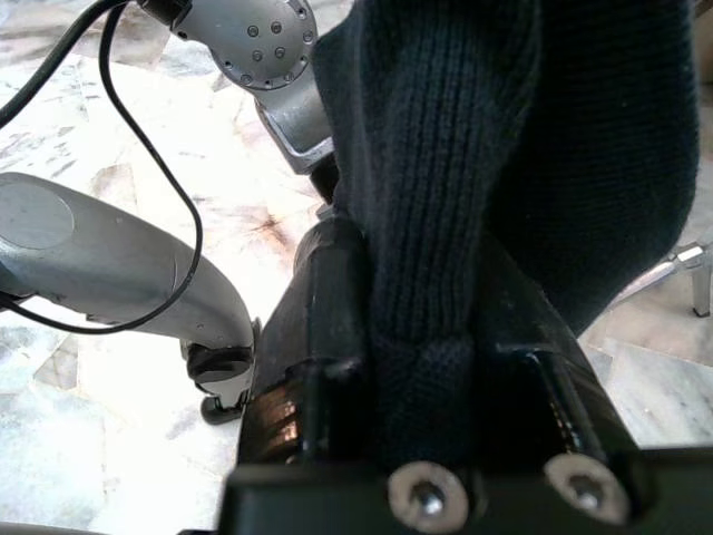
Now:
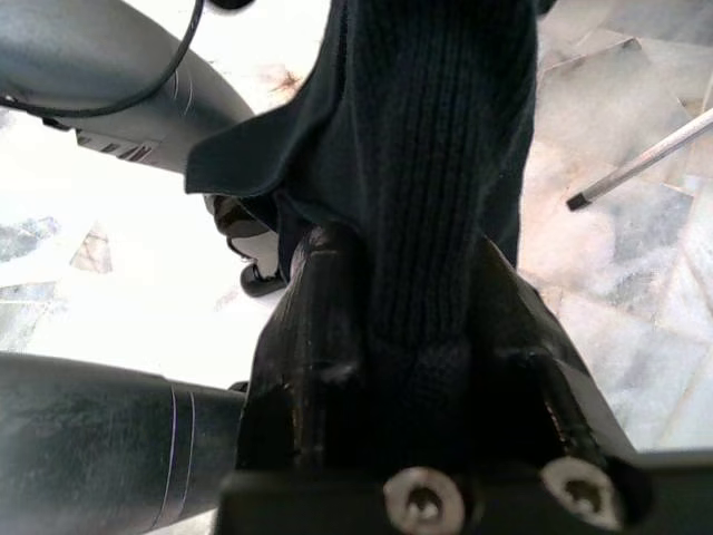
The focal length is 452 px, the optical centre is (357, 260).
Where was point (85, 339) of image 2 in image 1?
[31, 459]
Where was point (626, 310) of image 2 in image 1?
hidden
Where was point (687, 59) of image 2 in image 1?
hidden
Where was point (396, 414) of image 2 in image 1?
on the gripper
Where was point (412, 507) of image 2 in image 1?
on the gripper
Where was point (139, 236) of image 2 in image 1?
[110, 354]
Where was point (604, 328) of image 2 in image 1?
hidden
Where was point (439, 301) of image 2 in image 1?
on the gripper
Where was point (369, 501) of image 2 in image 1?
on the gripper
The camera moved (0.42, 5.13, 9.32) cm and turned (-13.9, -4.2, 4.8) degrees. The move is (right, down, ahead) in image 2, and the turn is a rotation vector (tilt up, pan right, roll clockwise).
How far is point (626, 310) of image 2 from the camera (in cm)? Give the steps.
Match in image 1: hidden, so can't triangulate
Depth ≈ 77.8 cm
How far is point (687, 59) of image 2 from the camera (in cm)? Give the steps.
Match in image 1: hidden, so can't triangulate
Depth ≈ 92.8 cm
